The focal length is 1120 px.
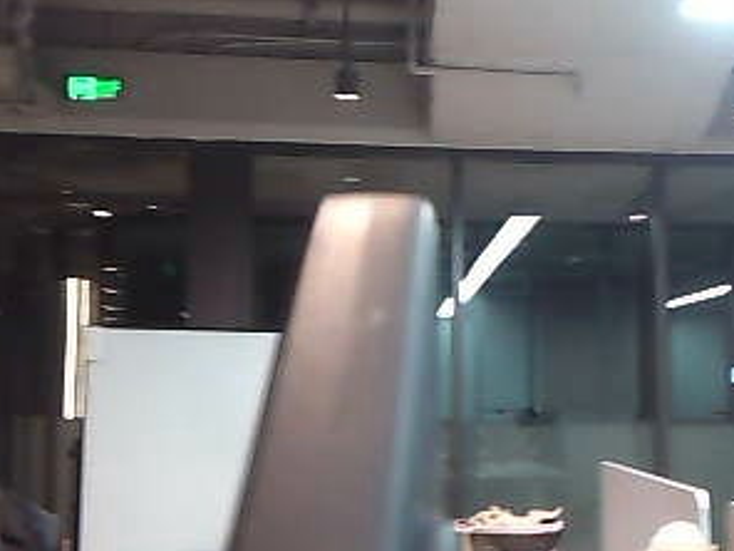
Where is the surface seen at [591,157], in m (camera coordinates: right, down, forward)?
(1.142, -0.603, 5.693)

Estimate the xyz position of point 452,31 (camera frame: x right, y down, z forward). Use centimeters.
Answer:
(33.9, -96.1, 448.3)

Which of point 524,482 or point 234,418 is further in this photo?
point 524,482

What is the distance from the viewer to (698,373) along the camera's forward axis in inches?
212.74

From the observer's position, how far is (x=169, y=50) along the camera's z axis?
5.571 meters

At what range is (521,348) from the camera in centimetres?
544.7

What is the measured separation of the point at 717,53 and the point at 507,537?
289.3 cm

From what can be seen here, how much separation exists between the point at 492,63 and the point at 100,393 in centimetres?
211.5

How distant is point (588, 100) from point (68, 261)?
257.5 centimetres

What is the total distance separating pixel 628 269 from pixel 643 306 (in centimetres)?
20.1

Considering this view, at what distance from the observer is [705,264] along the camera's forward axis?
552.6 cm

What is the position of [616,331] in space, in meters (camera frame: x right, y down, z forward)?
(1.228, 0.273, 5.467)

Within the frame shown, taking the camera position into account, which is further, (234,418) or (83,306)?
(83,306)

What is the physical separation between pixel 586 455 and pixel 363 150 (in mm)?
1870

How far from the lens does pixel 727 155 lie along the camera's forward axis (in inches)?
220.81

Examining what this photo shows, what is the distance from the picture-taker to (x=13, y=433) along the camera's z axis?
541.6 centimetres

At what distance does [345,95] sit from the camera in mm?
5322

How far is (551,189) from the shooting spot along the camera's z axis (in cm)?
564.1

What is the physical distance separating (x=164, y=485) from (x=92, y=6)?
228.1 cm

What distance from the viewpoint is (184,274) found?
555.4cm

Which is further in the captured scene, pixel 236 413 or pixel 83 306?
pixel 83 306
